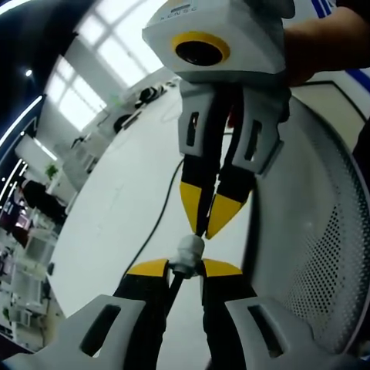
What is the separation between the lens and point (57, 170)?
2.82m

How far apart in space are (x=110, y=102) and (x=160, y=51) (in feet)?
10.95

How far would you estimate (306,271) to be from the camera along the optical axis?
195 mm

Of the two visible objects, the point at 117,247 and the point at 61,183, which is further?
the point at 61,183

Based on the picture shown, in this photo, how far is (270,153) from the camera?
90 millimetres

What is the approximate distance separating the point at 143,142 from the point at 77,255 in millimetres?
695

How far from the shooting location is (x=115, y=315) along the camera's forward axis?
0.05m

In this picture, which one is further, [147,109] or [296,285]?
[147,109]

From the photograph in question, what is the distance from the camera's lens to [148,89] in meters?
1.33

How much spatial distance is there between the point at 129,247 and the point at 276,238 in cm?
40.7

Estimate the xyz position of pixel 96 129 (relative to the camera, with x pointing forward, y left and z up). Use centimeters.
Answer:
(319.4, 205.0, 129.2)

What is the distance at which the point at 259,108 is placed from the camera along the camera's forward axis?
0.277 ft

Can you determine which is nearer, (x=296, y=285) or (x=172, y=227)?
(x=296, y=285)

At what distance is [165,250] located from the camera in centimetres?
39.1

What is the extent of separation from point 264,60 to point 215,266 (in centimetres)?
11.7

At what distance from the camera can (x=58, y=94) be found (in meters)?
2.55

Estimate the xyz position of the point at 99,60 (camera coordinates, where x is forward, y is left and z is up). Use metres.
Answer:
(1.915, 1.493, 2.178)
